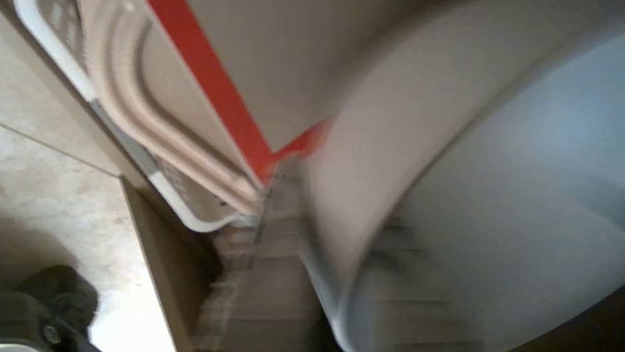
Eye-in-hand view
How far into the scene is the surface at (337, 77), counting from the camera (cm)? Leave out the unit. Answer: 14.5
How far into the scene is the surface at (71, 347), counting from the camera (cm)? Leave out the unit. Answer: 45.2
How far into the scene is the surface at (61, 42), counting from the camera (cm)? Leave out the unit. Answer: 28.2
How far into the scene is the surface at (237, 6), counting from the camera (cm)? Leave out the unit. Answer: 12.1
How far into the scene is the surface at (56, 49), counting from the camera (cm)? Leave out the unit. Answer: 28.6
